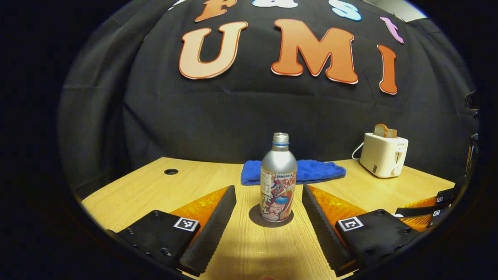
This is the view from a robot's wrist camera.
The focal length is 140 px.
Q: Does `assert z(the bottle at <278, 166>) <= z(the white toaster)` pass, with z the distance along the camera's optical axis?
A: yes
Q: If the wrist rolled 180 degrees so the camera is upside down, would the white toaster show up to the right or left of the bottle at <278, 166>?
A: left
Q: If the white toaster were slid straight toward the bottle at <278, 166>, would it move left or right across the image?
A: left
